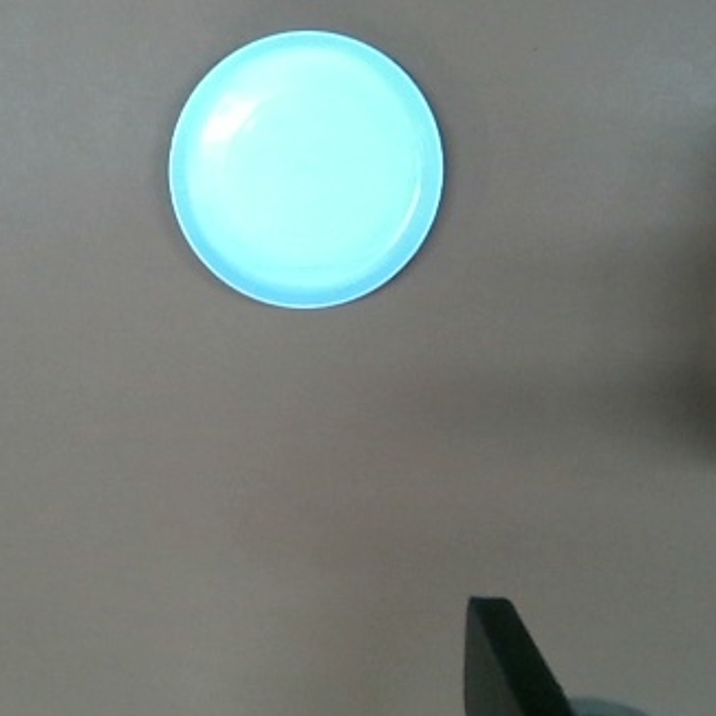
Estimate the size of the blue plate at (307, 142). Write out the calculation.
Physical size ≈ 18.6 cm
Opposite edges: (306, 31), (306, 307)
Size in pixels = 307 - 31 = 276 px
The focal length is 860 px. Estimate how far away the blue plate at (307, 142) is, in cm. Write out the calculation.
Depth = focal length * physical size / size in pixels = 860 * 18.6 / 276 = 58.0 cm
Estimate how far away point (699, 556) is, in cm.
62.3
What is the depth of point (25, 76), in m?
0.600
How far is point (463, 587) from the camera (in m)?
0.641
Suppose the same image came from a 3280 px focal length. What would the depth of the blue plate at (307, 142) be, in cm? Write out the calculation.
Depth = focal length * physical size / size in pixels = 3280 * 18.6 / 276 = 221.0 cm
